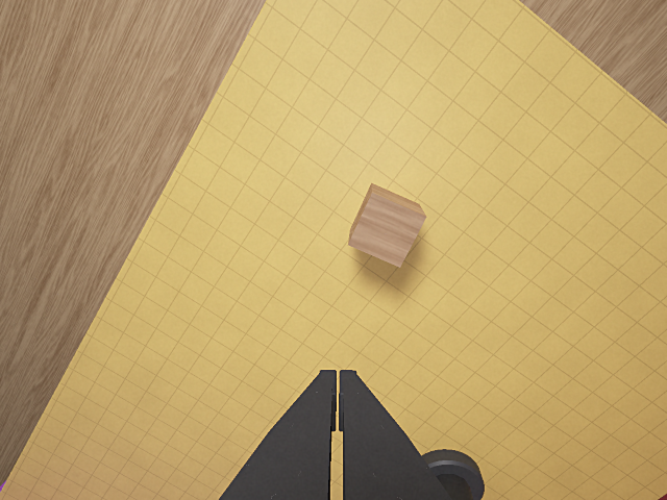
Input: Does the point at 663,92 lie beyond 90 inches of the camera? Return a boolean.
Output: False
Input: If you measured from the camera, how much farther would the point at 657,105 be than the block at 386,225 in inches?
Output: 30.3
Input: What's the length of the vector from the point at 657,105 to the block at 386,225 in inches?
Output: 48.0
Input: How far does the camera sit from the point at 533,7 in inches?
Output: 42.1
Input: ok so the point at 615,403 and the point at 156,99, which one is further away from the camera in this shot
Output: point at 156,99
Input: Tell me the distance between the point at 615,403 and the point at 533,7. Use inches.
Output: 41.5
Input: the camera and the point at 202,103 more than 20 inches apart? Return a boolean.
Output: True
